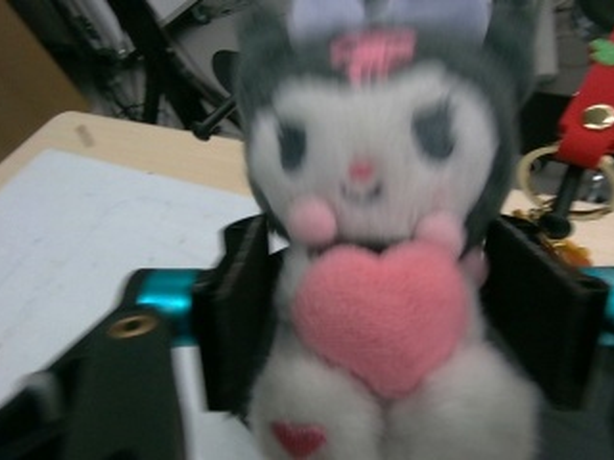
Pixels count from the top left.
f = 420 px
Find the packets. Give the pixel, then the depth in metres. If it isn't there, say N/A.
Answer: N/A
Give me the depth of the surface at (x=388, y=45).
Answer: Looks like 0.077 meters.
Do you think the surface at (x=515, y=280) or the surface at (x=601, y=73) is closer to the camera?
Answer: The surface at (x=515, y=280) sits closer.
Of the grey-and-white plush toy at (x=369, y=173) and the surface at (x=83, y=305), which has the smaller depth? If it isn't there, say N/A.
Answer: Going with the grey-and-white plush toy at (x=369, y=173).
